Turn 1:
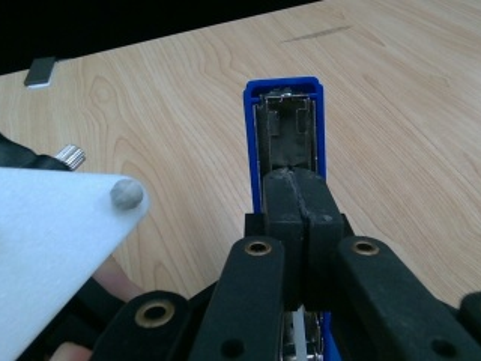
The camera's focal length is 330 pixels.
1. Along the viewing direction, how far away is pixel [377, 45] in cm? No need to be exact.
33 centimetres from the camera.
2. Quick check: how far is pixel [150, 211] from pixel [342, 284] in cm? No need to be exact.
Around 17 centimetres, point to point.
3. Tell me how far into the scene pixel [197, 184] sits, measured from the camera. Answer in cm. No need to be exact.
The camera is 23 centimetres from pixel [197, 184].
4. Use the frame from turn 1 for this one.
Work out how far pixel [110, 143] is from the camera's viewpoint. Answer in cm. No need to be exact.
Maybe 26 centimetres.
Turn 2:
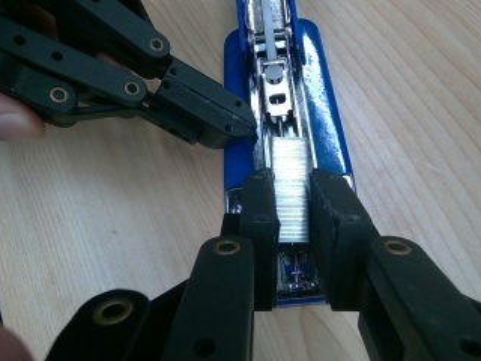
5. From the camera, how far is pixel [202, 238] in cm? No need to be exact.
Depth: 15 centimetres.
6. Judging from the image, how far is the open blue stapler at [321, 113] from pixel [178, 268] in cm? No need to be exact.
I get 10 centimetres.
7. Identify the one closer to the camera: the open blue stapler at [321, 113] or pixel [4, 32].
Going with pixel [4, 32].
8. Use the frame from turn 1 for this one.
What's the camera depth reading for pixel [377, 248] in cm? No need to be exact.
Close to 7 centimetres.
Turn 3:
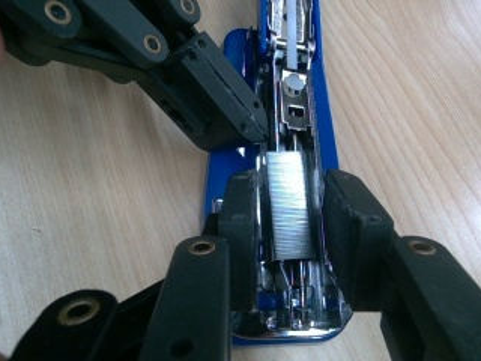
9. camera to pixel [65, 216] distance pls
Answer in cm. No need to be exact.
Roughly 12 centimetres from the viewpoint.
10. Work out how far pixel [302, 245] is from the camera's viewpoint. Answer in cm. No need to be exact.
Somewhere near 9 centimetres.
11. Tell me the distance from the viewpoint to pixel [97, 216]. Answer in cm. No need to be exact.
Estimated at 12 centimetres.
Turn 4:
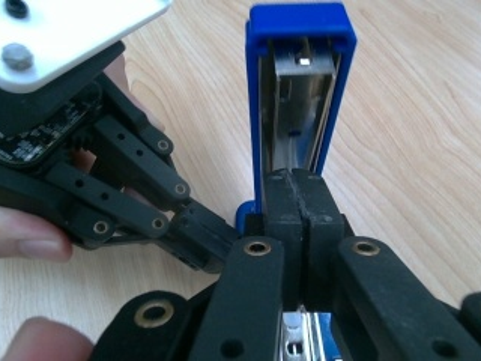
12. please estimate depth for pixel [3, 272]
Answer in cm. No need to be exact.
19 centimetres, roughly.
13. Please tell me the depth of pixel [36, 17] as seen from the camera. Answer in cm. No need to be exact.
Maybe 8 centimetres.
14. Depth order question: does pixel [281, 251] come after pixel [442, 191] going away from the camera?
No.
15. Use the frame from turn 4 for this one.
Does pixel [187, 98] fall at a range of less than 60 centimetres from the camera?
Yes.
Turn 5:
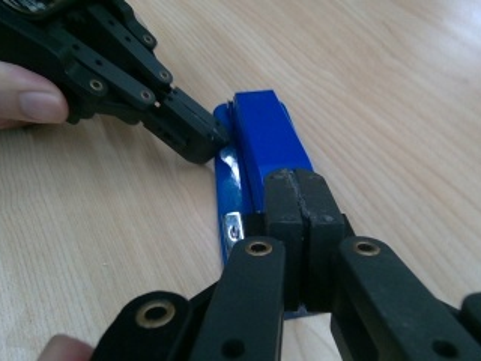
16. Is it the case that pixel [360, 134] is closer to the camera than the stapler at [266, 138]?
No.
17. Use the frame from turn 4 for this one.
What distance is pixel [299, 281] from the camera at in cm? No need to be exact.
Roughly 8 centimetres.
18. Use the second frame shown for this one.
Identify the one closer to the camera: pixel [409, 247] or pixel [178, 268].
Closer: pixel [409, 247]
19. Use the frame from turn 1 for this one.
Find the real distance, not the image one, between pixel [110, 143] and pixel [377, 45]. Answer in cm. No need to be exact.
Around 28 centimetres.
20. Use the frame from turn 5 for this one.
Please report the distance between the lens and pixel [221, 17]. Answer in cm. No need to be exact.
29 centimetres or so.
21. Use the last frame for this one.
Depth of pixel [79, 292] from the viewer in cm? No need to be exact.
Its depth is about 16 centimetres.
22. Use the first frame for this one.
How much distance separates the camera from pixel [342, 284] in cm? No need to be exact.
It's roughly 7 centimetres from the lens.
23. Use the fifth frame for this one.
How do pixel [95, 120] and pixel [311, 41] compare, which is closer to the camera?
Should be pixel [95, 120].
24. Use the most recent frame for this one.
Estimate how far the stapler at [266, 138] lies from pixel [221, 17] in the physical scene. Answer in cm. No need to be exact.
It comes to 19 centimetres.
